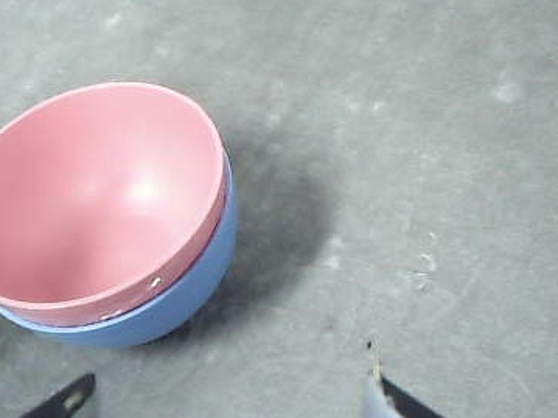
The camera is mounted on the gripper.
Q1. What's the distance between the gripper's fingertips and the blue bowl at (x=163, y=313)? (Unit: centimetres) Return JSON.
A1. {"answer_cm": 21.3}

